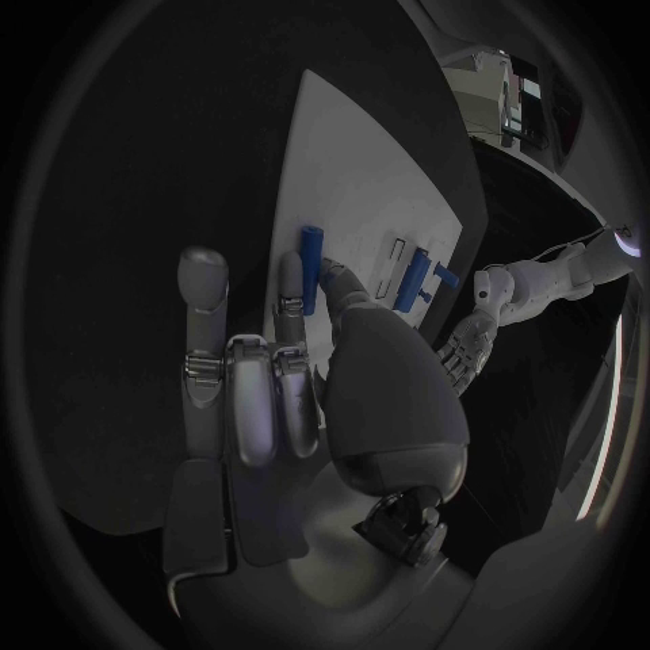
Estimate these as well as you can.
**How far away from the viewer does the spot at (270, 133) sit? Reply in plain English.**
It's roughly 73mm from the lens.

**How far away from the viewer does the small blue cylindrical peg at (309, 267) sit? Reply in plain English.**
It's roughly 115mm from the lens.

**How far away from the viewer does the spot at (377, 244) sit? Reply in plain English.**
It's roughly 165mm from the lens.

**How far away from the viewer does the spot at (444, 255) sit? Reply in plain English.**
It's roughly 285mm from the lens.

**How far away from the viewer does the spot at (232, 314) sit? Reply in plain English.**
It's roughly 115mm from the lens.

**How far away from the viewer does the spot at (285, 125) sit? Reply in plain English.**
It's roughly 75mm from the lens.

